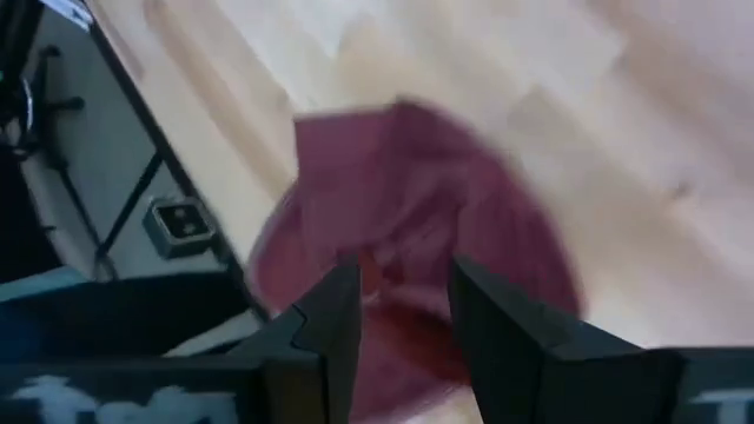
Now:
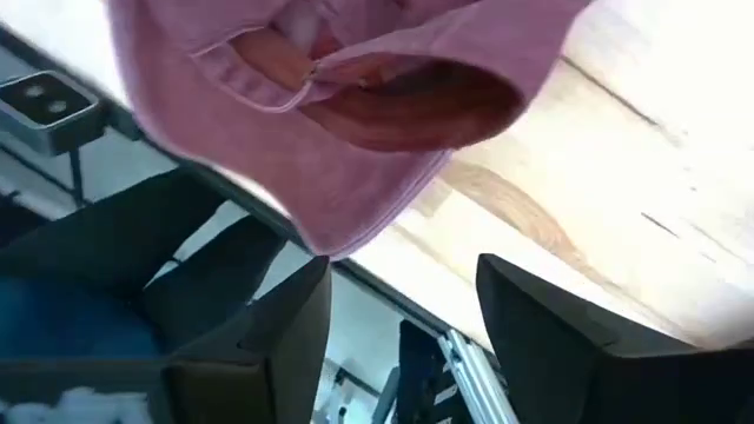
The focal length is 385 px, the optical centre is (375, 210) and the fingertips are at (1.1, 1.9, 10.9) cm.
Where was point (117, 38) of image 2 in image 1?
[268, 225]
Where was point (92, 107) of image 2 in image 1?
[210, 235]
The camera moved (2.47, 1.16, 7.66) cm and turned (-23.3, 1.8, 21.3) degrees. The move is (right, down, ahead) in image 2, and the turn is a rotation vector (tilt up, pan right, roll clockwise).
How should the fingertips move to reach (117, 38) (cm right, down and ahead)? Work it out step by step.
Match in image 1: (268, 225)
Lens distortion: small
With the camera's turn undone = (268, 225) rotated by (23.3, -1.8, -21.3) degrees = (233, 109)
Parallax in x = 233 - 117 = 116 px
Pixels from centre = 233 - 375 = -142 px
Depth = (focal length * move right - pixels from centre * move ahead) / parallax = (385 * 2.47 - (-142) * 7.66) / 116 = (950.95 - (-1087.72)) / 116 = 2038.67 / 116 = 17.6 cm
Right of the camera: about -12.0 cm
Down from the camera: about -8.0 cm
From the fingertips = (right, down, depth) - fingertips = (-12.0, -8.0, 17.6) - (1.1, 1.9, 10.9) = (-13.1, -9.9, 6.7) cm
Between the fingers? no
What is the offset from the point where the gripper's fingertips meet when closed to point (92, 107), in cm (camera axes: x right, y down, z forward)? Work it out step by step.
Match in image 1: (210, 235)
Lens distortion: small
With the camera's turn undone = (210, 235) rotated by (23.3, -1.8, -21.3) degrees = (183, 142)
Parallax in x = 183 - 92 = 91 px
Pixels from centre = 183 - 375 = -192 px
Depth = (focal length * move right - pixels from centre * move ahead) / parallax = (385 * 2.47 - (-192) * 7.66) / 91 = (950.95 - (-1470.72)) / 91 = 2421.67 / 91 = 26.6 cm
Right of the camera: about -19.8 cm
Down from the camera: about -7.2 cm
From the fingertips = (right, down, depth) - fingertips = (-19.8, -7.2, 26.6) - (1.1, 1.9, 10.9) = (-20.9, -9.1, 15.7) cm
Between the fingers? no
